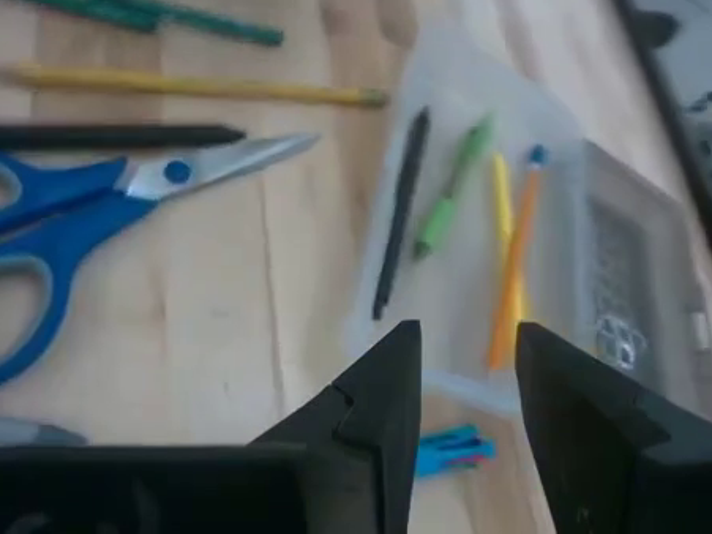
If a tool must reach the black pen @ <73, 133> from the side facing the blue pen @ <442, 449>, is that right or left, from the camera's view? right
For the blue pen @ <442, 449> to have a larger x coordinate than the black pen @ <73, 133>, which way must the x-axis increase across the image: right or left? right
